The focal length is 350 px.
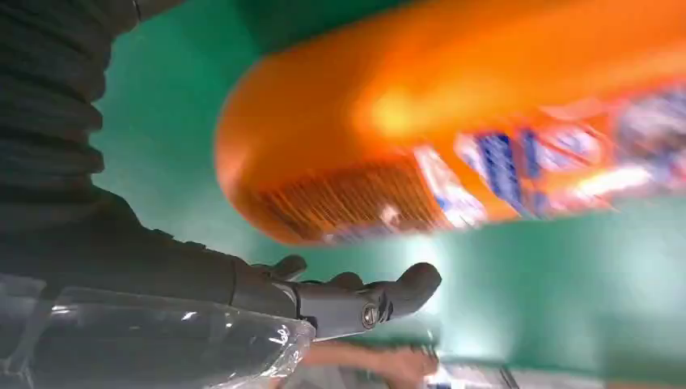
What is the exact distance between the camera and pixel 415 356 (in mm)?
649

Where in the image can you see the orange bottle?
[453,121]

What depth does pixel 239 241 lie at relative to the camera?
1.378 feet

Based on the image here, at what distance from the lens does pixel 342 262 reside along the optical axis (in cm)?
37.9
